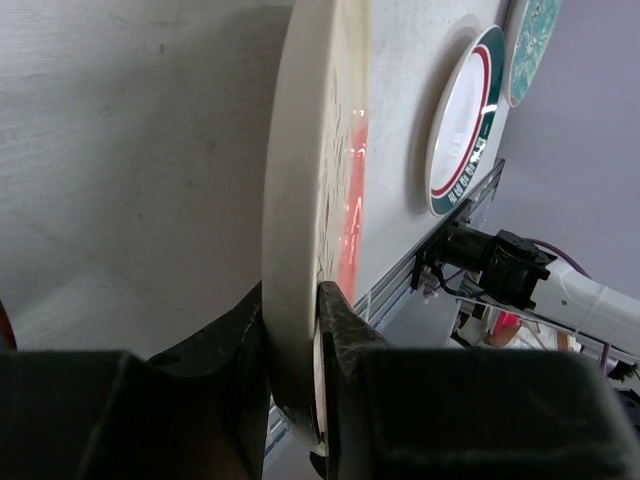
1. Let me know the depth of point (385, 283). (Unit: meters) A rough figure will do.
0.46 metres
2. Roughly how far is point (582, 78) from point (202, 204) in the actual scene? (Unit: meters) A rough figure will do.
0.71 metres
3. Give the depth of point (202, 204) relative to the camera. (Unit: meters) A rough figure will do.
0.19 metres
